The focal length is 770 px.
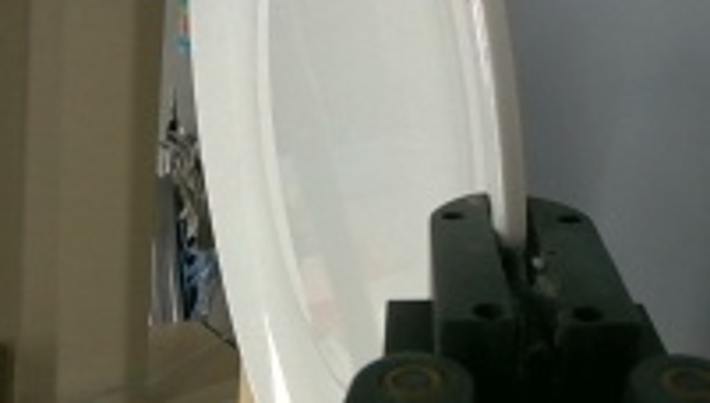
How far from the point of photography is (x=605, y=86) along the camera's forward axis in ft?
0.60

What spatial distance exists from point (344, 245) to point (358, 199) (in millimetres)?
16

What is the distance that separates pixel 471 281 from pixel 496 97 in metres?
0.02

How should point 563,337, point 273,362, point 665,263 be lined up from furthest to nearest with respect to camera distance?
point 273,362 > point 665,263 > point 563,337

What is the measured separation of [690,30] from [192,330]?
1888 mm

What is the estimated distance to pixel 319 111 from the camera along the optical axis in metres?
0.21

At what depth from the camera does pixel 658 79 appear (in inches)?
6.64

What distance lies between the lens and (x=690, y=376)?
0.221 ft

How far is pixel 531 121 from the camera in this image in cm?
20.2

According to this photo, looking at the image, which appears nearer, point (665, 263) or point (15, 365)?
point (665, 263)

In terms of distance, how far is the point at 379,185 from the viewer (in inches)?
7.70

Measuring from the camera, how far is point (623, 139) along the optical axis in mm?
177

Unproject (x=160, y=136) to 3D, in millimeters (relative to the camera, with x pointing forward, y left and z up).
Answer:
(1598, 384, 131)

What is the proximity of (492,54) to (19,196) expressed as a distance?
1.39m

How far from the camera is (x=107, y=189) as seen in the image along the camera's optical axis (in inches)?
56.16

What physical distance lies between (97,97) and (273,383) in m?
1.25

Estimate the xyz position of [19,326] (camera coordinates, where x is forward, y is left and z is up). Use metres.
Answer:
(1.385, 0.570, -0.216)

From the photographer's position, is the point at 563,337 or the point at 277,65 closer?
the point at 563,337

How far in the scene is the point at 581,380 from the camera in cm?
7.5

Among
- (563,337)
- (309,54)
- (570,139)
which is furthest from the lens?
(309,54)

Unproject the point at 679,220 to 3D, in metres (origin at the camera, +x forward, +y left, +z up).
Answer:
(0.163, -0.072, -0.004)
